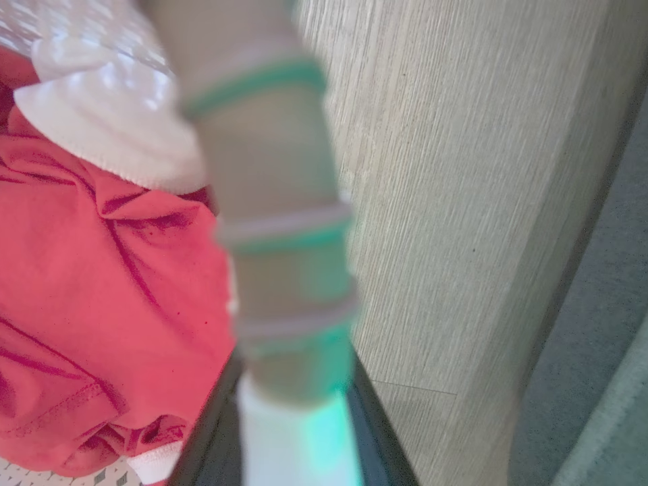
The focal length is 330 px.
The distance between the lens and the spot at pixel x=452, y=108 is 9.1 inches.
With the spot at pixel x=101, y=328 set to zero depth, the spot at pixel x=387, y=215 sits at 3.9 inches.
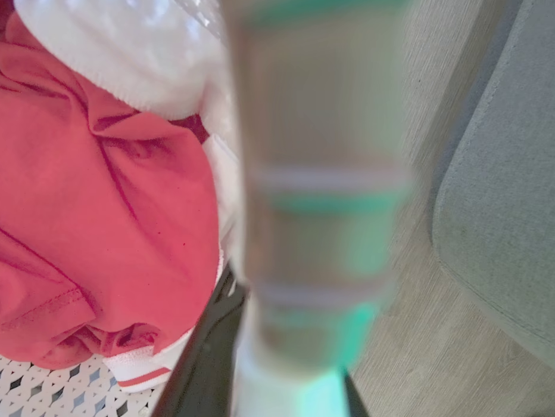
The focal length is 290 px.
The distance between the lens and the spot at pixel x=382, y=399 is 19.8 inches.
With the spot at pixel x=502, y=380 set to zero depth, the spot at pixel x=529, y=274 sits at -11.5 inches.
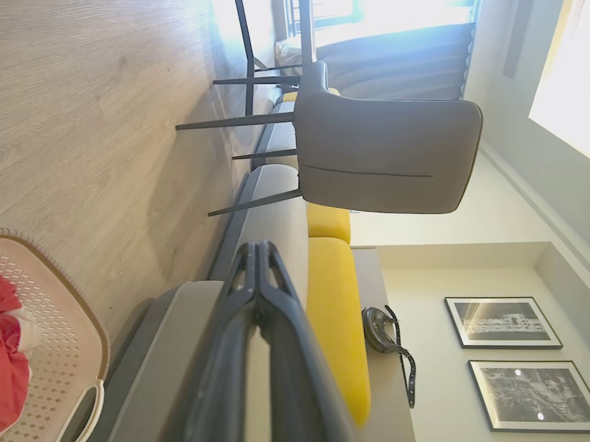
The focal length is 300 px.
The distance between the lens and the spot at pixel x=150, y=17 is 33.6 inches.
